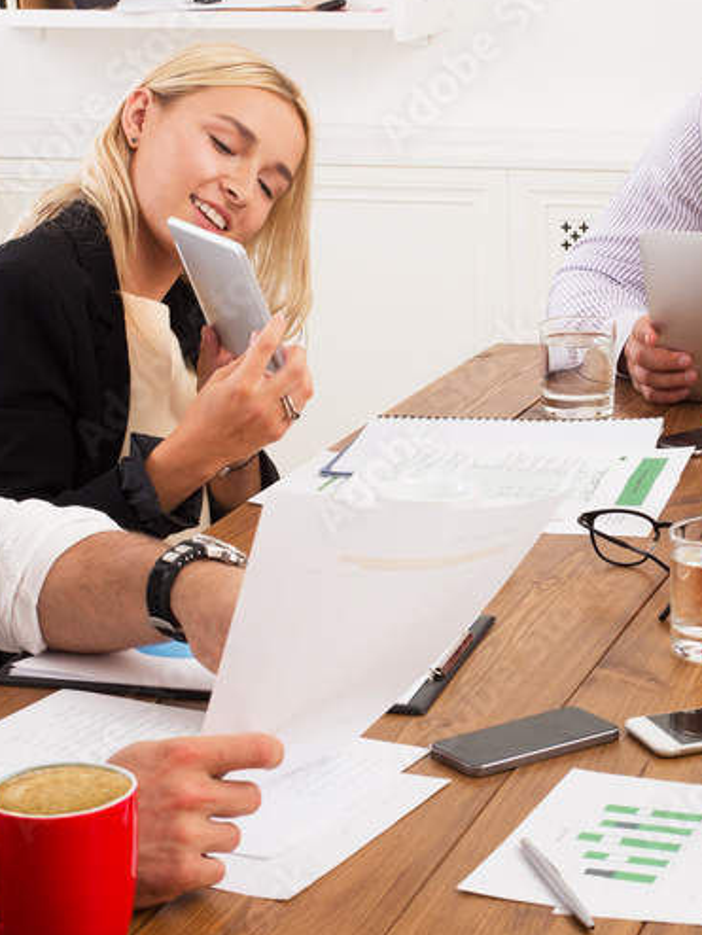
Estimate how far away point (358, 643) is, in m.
1.05
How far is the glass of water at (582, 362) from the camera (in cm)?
202.5
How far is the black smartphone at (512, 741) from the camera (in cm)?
117.0
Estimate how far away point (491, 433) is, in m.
1.91
